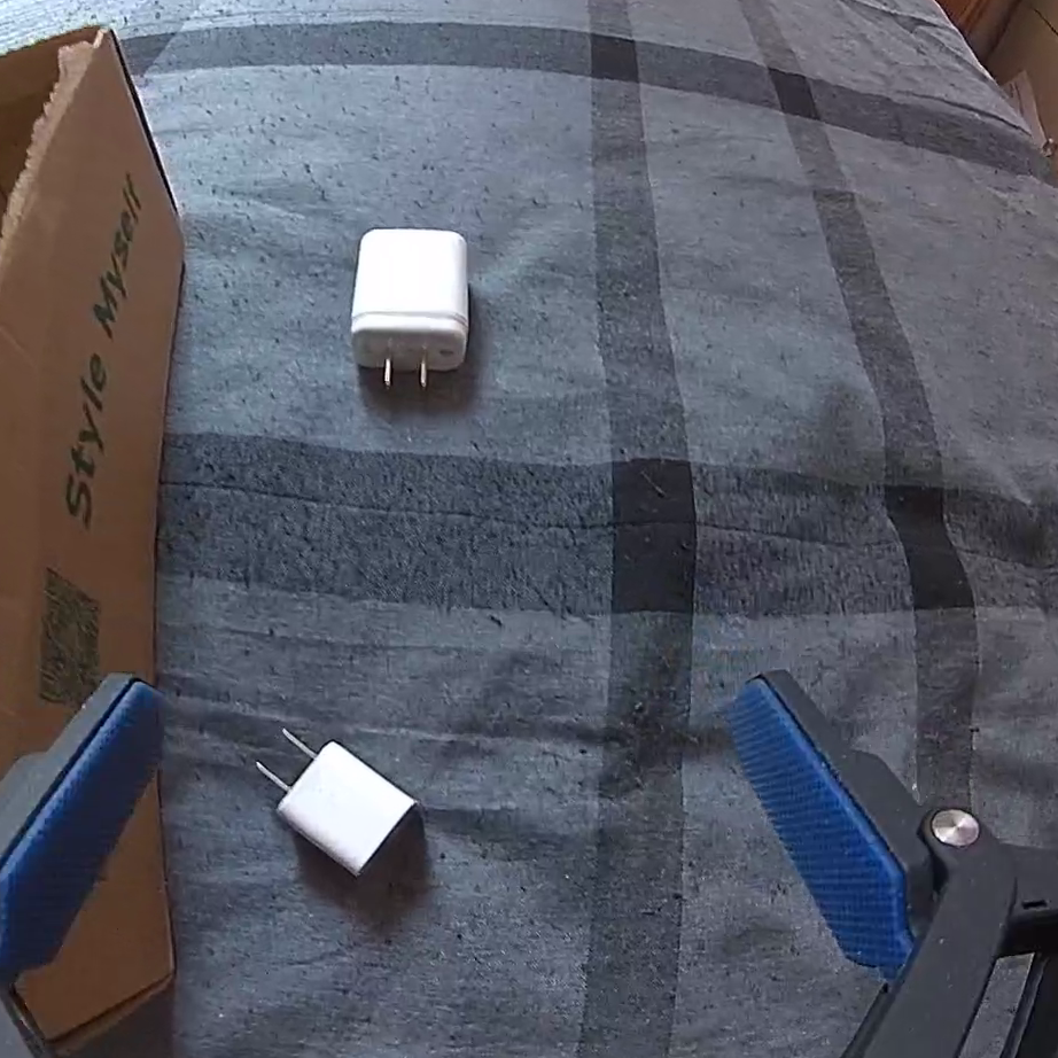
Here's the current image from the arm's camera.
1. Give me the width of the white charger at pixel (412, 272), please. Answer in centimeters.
4.2 cm
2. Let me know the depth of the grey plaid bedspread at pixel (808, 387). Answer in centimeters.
25.3 cm
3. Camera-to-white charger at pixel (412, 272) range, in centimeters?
25.6 cm
